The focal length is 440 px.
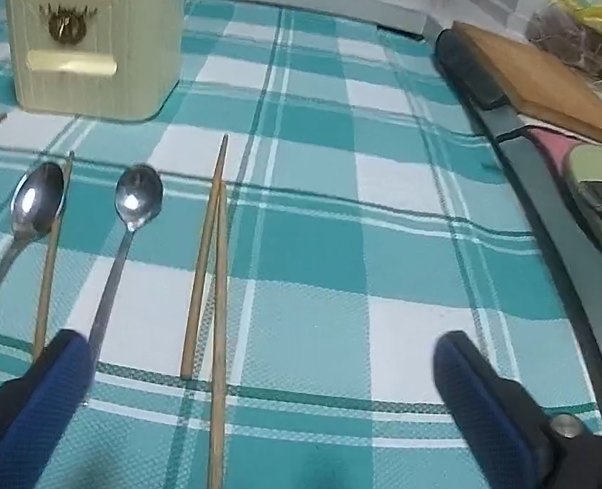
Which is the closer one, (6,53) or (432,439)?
(432,439)

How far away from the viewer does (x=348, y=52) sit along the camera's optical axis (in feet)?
2.013

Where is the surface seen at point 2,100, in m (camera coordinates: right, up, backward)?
(-0.316, 0.148, -0.369)

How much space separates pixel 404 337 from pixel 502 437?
0.192 meters

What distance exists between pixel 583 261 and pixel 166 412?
1.022 ft

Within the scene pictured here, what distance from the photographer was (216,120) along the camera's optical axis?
0.405m

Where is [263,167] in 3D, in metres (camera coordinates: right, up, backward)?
(-0.031, 0.065, -0.366)

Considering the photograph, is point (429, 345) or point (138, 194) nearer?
point (429, 345)

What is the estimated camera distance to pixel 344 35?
0.672m

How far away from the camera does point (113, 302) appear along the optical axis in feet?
0.797

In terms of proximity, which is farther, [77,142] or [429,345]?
[77,142]

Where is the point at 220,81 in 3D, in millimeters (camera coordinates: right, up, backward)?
(-90, 185, -469)

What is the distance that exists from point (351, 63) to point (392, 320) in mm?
427

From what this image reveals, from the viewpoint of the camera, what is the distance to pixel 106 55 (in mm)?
327

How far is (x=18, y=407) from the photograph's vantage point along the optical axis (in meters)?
0.069

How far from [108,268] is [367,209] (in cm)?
20.2

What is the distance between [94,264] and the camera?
0.258m

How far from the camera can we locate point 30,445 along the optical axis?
0.070 meters

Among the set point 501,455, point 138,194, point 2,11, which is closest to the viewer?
point 501,455

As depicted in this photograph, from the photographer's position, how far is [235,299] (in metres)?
0.264

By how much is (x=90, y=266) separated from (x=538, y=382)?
0.999ft

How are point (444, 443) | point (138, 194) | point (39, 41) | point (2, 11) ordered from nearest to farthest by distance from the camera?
point (444, 443)
point (138, 194)
point (39, 41)
point (2, 11)

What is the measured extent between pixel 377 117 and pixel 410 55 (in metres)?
0.282
